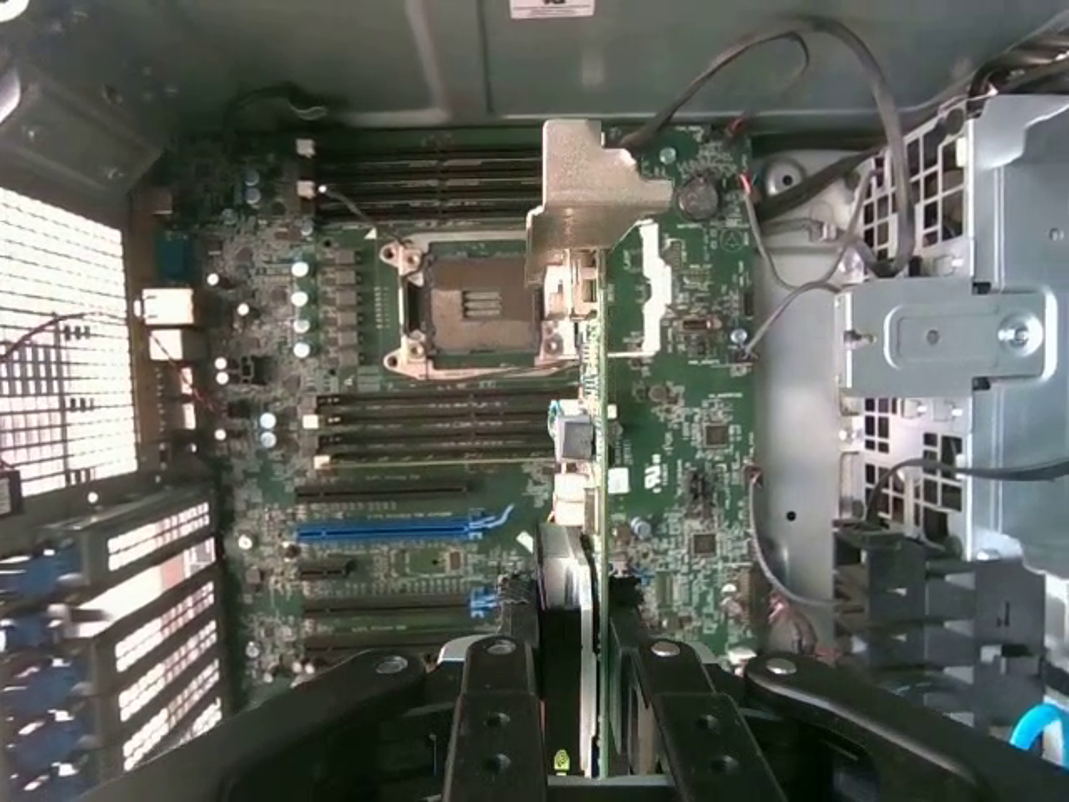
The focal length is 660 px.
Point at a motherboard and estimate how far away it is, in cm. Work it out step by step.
Location: (413, 401)
Endpoints: (215, 422), (751, 389)
Size in the image = sqrt((751 - 215)**2 + (422 - 389)**2) = 537 px
Actual size ~ 28.3 cm
Depth = focal length * actual size / size in the image = 660 * 28.3 / 537 = 34.8 cm
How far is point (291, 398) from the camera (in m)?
0.344
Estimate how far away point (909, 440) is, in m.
0.317
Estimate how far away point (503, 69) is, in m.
0.282
